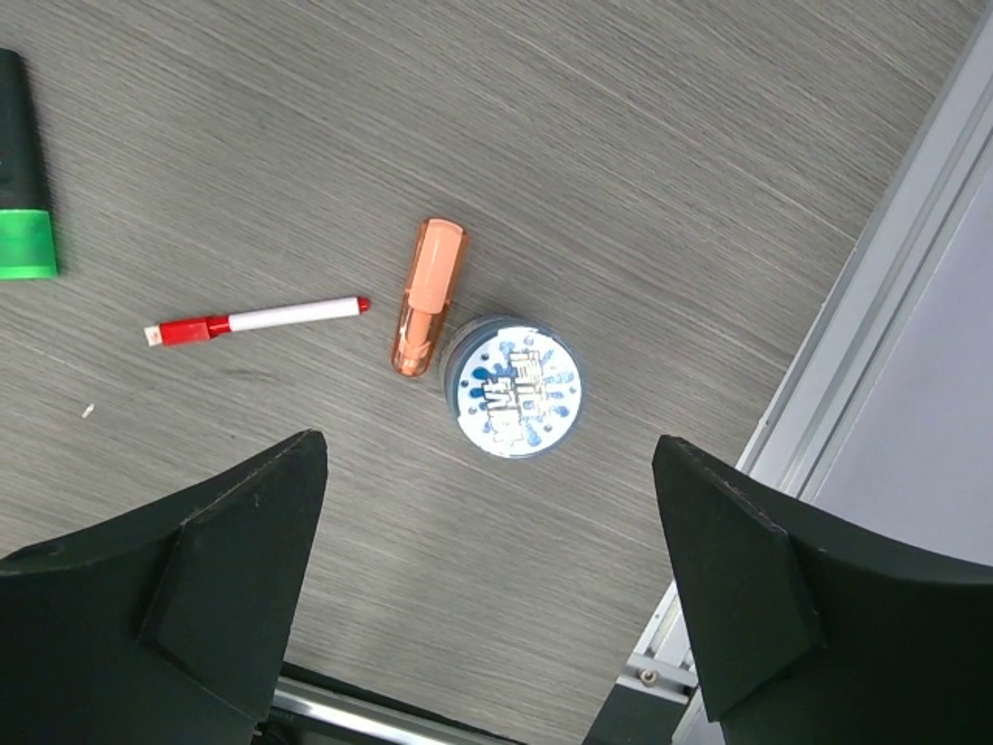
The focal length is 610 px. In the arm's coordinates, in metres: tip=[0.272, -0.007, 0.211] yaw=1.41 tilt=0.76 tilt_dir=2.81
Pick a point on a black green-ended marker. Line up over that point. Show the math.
Black green-ended marker: pixel (25, 200)
Where the gripper would land: (443, 372)
Offset right in the picture: about -0.194 m
Offset up in the picture: about 0.079 m
Picture right, in the arm's axes = (cos(yaw), sin(yaw)) = (cos(1.41), sin(1.41)) = (0.160, 0.987)
Picture up, in the arm's axes = (-sin(yaw), cos(yaw)) = (-0.987, 0.160)
Move = offset right * picture right + offset up * picture up = -0.194 * (0.160, 0.987) + 0.079 * (-0.987, 0.160) = (-0.109, -0.179) m
Target = tip + move = (0.272, -0.007) + (-0.109, -0.179) = (0.163, -0.186) m
Distance to move = sqrt((-0.109)^2 + (-0.179)^2) = 0.210 m
Lined up already (within 0.02 m)? 0.210 >= 0.02, so no
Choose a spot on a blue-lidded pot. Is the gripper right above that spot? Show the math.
Blue-lidded pot: pixel (512, 381)
Where the gripper would land: (443, 372)
Offset right in the picture: about 0.031 m
Offset up in the picture: about -0.002 m
Picture right, in the arm's axes = (cos(yaw), sin(yaw)) = (cos(1.41), sin(1.41)) = (0.160, 0.987)
Picture up, in the arm's axes = (-sin(yaw), cos(yaw)) = (-0.987, 0.160)
Move = offset right * picture right + offset up * picture up = 0.031 * (0.160, 0.987) + (-0.002) * (-0.987, 0.160) = (0.007, 0.030) m
Target = tip + move = (0.272, -0.007) + (0.007, 0.030) = (0.279, 0.023) m
Distance to move = sqrt(0.007^2 + 0.030^2) = 0.031 m
Lined up (within 0.02 m)? 0.031 >= 0.02, so no
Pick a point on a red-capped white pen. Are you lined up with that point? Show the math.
Red-capped white pen: pixel (180, 332)
Where the gripper would land: (443, 372)
Offset right in the picture: about -0.130 m
Offset up in the picture: about 0.016 m
Picture right, in the arm's axes = (cos(yaw), sin(yaw)) = (cos(1.41), sin(1.41)) = (0.160, 0.987)
Picture up, in the arm's axes = (-sin(yaw), cos(yaw)) = (-0.987, 0.160)
Move = offset right * picture right + offset up * picture up = -0.130 * (0.160, 0.987) + 0.016 * (-0.987, 0.160) = (-0.037, -0.126) m
Target = tip + move = (0.272, -0.007) + (-0.037, -0.126) = (0.235, -0.133) m
Distance to move = sqrt((-0.037)^2 + (-0.126)^2) = 0.131 m
Lined up (within 0.02 m)? 0.131 >= 0.02, so no
